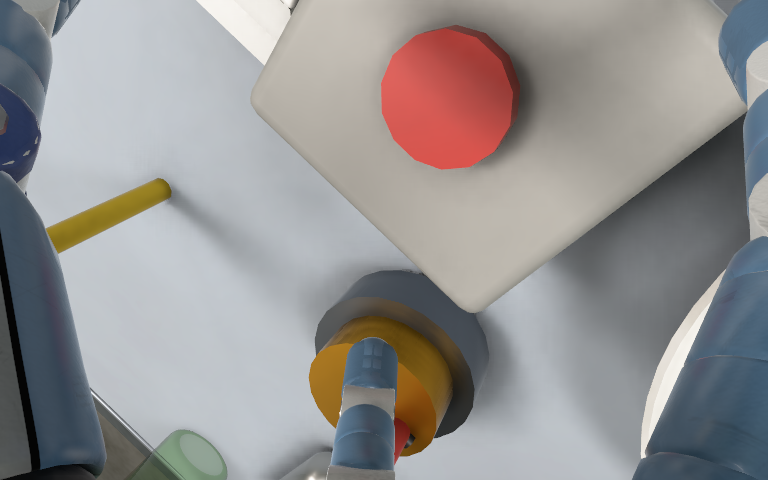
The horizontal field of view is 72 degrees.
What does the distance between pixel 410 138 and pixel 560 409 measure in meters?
0.206

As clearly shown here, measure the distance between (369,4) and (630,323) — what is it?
0.645 ft

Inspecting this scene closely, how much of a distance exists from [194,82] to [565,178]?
235 mm

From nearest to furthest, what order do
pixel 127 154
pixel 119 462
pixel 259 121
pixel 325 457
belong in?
pixel 259 121 < pixel 127 154 < pixel 325 457 < pixel 119 462

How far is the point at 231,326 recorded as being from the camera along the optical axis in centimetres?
40.4

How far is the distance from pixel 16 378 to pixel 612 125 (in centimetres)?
15.6

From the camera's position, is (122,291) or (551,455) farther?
(122,291)

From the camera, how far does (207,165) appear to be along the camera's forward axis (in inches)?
13.42

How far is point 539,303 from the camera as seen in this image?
28.2 cm

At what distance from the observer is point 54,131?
0.392 meters

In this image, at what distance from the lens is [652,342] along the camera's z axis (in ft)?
0.868

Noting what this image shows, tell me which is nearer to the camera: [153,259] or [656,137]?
[656,137]

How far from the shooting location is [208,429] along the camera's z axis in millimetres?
486

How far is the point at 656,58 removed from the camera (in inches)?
5.77

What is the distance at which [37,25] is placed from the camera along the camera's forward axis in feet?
0.277

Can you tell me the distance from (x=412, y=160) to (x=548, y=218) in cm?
5.2

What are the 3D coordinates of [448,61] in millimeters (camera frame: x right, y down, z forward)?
(19, -54, 161)

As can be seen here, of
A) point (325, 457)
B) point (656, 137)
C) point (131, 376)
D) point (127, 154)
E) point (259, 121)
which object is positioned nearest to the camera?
point (656, 137)

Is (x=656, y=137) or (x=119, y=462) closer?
(x=656, y=137)

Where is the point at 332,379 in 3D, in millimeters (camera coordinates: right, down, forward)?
(-28, 76, 289)

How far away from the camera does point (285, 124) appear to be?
209 millimetres

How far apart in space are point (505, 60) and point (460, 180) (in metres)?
0.045

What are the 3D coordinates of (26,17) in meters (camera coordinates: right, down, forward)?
(-0.055, -0.034, 0.083)
